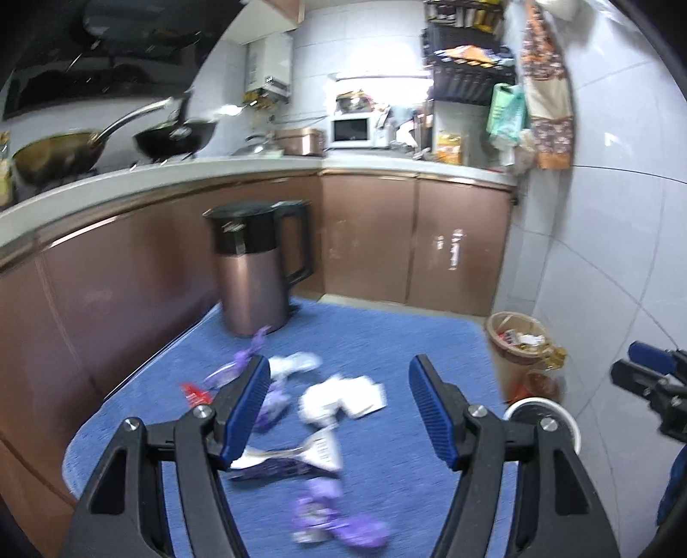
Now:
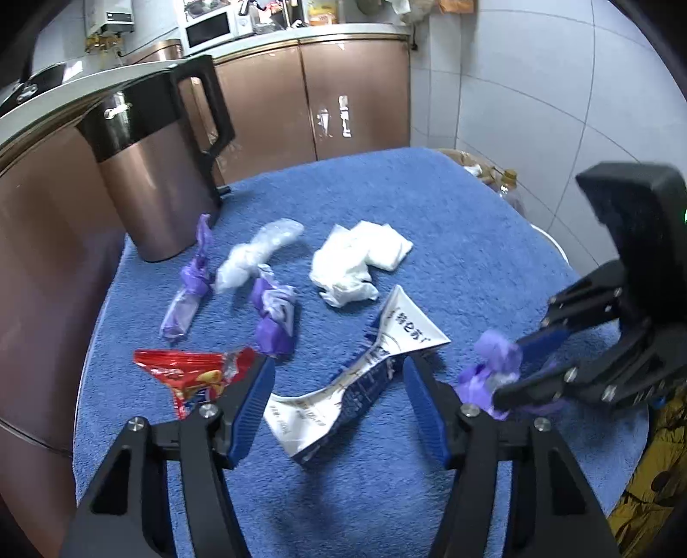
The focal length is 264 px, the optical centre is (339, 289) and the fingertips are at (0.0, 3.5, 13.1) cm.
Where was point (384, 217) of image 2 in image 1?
[382, 378]
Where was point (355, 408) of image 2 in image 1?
[270, 472]
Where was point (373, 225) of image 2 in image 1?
[368, 382]
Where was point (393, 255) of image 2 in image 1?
[361, 408]
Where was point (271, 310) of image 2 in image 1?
[268, 402]
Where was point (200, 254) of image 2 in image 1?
[252, 350]
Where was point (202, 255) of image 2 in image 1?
[251, 351]
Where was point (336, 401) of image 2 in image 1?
[262, 461]
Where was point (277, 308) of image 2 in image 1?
[272, 404]
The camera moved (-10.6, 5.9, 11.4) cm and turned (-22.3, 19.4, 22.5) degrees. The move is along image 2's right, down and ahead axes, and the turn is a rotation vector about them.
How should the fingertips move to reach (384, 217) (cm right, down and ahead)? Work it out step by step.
In image 1: (382, 378)
Lens distortion: small
With the camera's turn undone = (382, 378) rotated by (22.3, -19.4, -22.5) degrees = (303, 269)
Parallax in x = 303 - 384 = -81 px
Pixels from centre = 303 - 339 = -36 px
Depth = (focal length * move right - pixels from centre * move ahead) / parallax = (264 * (-10.6) - (-36) * 11.4) / (-81) = (-2798.4 - (-410.4)) / (-81) = -2388 / (-81) = 29.5 cm
Right of the camera ~ 5.2 cm
Down from the camera ~ -8.3 cm
Offset = (right, down, depth) - fingertips = (5.2, -8.3, 29.5) - (0.0, 3.5, 13.1) = (5.2, -11.8, 16.4) cm
Between the fingers? no
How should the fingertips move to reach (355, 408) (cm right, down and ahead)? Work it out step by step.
In image 1: (270, 472)
Lens distortion: large, but it has little effect on this depth
With the camera's turn undone = (270, 472) rotated by (22.3, -19.4, -22.5) degrees = (242, 386)
Parallax in x = 242 - 355 = -113 px
Pixels from centre = 242 - 339 = -97 px
Depth = (focal length * move right - pixels from centre * move ahead) / parallax = (264 * (-10.6) - (-97) * 11.4) / (-113) = (-2798.4 - (-1105.8)) / (-113) = -1692.6 / (-113) = 15.0 cm
Right of the camera ~ 1.0 cm
Down from the camera ~ 7.3 cm
Offset = (right, down, depth) - fingertips = (1.0, 7.3, 15.0) - (0.0, 3.5, 13.1) = (1.0, 3.8, 1.9) cm
Between the fingers? no
